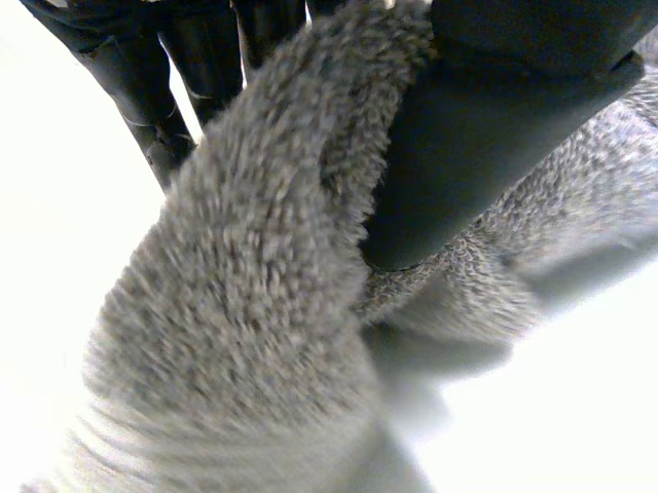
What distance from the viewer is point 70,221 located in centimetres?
58.3

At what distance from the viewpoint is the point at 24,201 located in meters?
0.55

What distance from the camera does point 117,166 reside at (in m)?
0.59

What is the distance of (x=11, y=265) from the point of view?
1.854 ft

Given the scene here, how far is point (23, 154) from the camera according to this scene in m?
0.54

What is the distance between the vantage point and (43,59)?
1.701 ft

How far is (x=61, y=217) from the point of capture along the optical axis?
1.892 ft

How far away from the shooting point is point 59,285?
0.50 m

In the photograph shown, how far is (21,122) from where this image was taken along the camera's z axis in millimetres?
529
